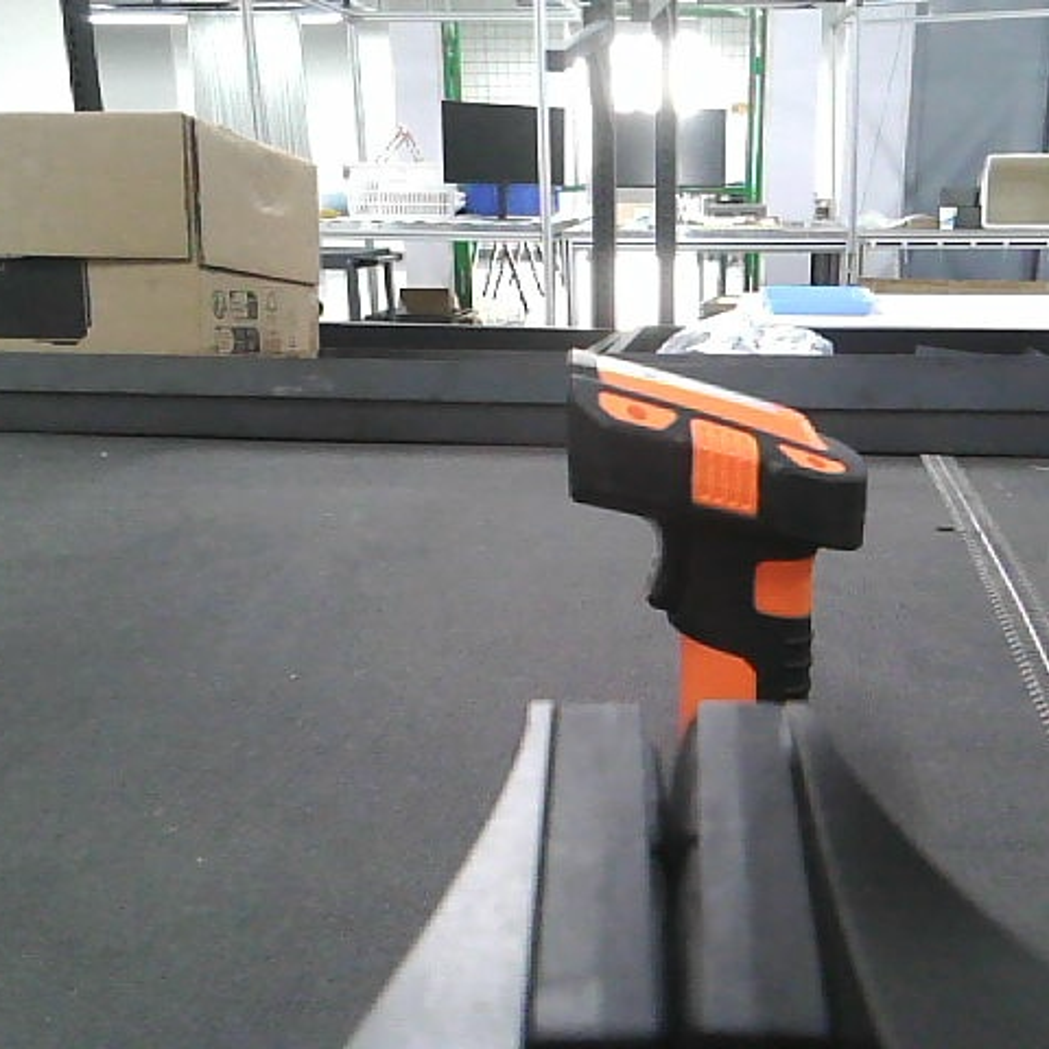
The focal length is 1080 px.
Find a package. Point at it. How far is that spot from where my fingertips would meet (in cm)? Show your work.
Where the fingertips would meet: pixel (667, 760), depth ≈ 12.0 cm
Package: pixel (127, 230), depth ≈ 100.2 cm
Forward = object depth − fingertip depth = 100.2 − 12.0 = 88.2 cm
Right of the fingertips ≈ -49.8 cm
Down from the fingertips ≈ -27.2 cm
Distance = √(forward² + right² + down²) = √(88.2² + (-49.8)² + (-27.2)²) = 104.9 cm
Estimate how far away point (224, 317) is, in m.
1.07
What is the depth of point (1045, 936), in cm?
35.8
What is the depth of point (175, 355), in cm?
100.7
